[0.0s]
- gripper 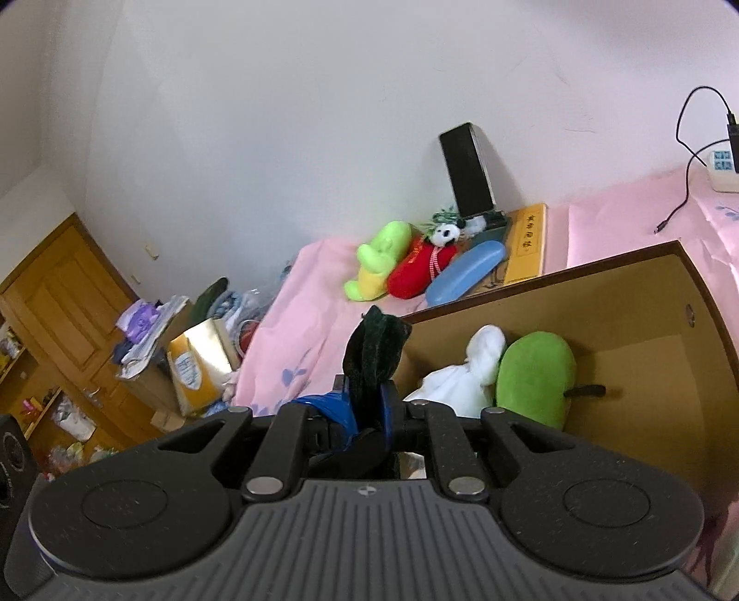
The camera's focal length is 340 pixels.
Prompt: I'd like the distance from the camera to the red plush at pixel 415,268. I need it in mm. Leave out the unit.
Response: 590

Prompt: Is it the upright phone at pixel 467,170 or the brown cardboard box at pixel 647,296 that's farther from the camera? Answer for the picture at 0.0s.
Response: upright phone

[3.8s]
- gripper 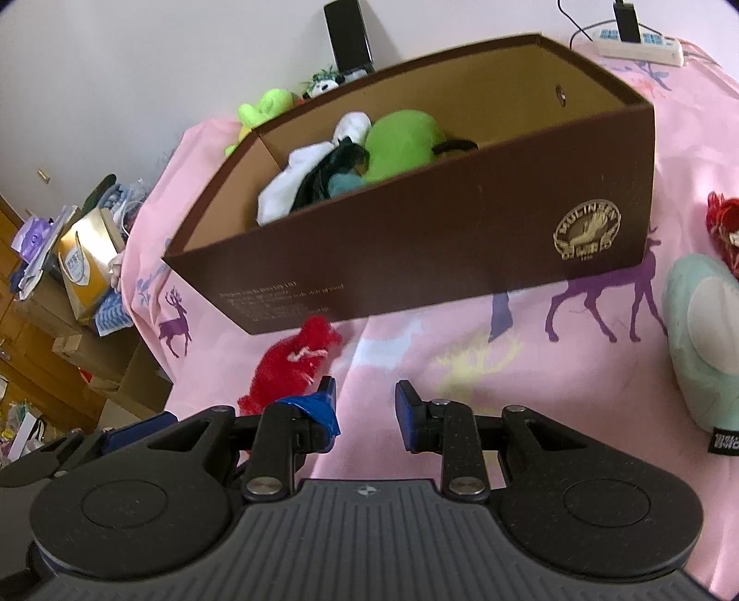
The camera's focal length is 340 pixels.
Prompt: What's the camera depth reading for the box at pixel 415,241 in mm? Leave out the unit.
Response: 165

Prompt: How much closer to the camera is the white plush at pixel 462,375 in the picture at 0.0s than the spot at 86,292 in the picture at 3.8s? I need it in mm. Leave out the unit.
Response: 316

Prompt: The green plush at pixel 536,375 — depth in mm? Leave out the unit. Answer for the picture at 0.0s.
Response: 246

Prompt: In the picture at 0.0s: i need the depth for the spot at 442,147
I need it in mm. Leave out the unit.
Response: 551

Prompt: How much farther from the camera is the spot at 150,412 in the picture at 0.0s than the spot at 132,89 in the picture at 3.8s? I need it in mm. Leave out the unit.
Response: 1311

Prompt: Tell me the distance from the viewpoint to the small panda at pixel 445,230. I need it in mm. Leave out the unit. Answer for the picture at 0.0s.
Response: 573

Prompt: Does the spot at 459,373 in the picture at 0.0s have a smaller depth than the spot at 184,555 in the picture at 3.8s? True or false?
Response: False.

